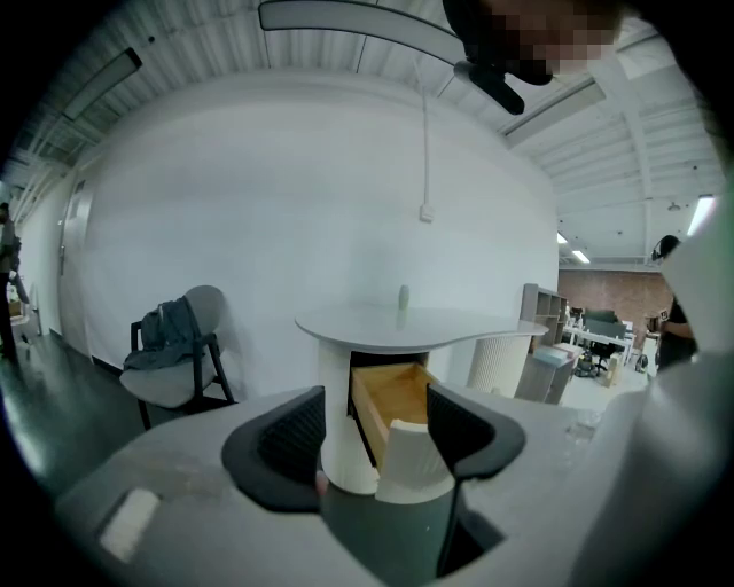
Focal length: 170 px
How much distance separates the camera from the surface at (501, 289)?
about 46.6 inches

How much distance separates the camera from the surface at (225, 250)?
about 27.8 inches

How much distance separates the camera from the surface at (476, 182)?
about 40.8 inches

How much distance separates the camera from the surface at (307, 377)?
about 34.7 inches

How much distance separates the camera from the surface at (257, 198)?
about 28.3 inches

How much distance separates the camera from the surface at (303, 157)?
about 29.4 inches

From this vantage point, how far off is the surface at (466, 278)?
about 42.4 inches

